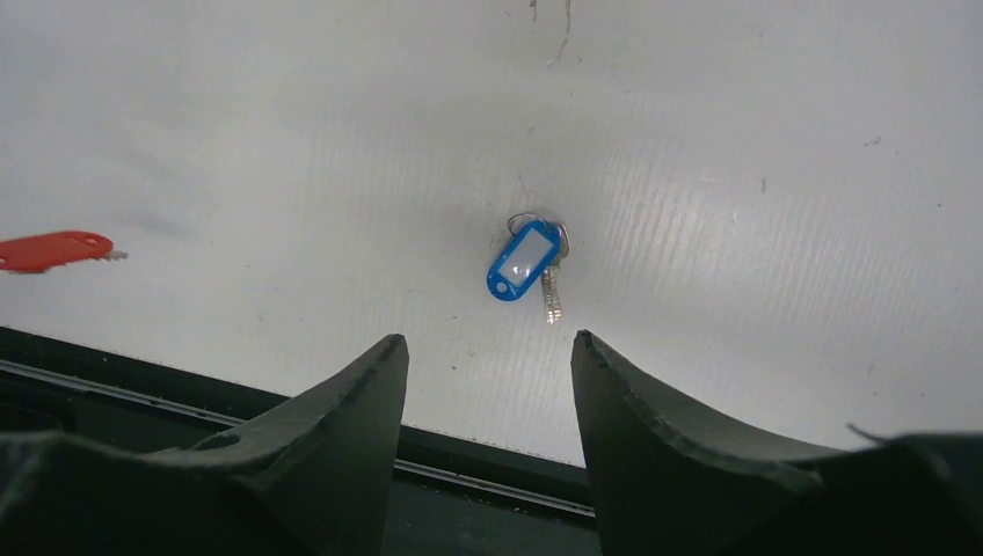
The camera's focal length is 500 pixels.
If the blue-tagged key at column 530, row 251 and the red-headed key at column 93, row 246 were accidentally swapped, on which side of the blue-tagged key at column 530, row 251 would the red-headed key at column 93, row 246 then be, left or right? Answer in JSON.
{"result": "right"}
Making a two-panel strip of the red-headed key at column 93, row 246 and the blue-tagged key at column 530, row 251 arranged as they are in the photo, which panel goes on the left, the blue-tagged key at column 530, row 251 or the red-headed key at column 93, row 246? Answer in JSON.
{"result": "the red-headed key"}
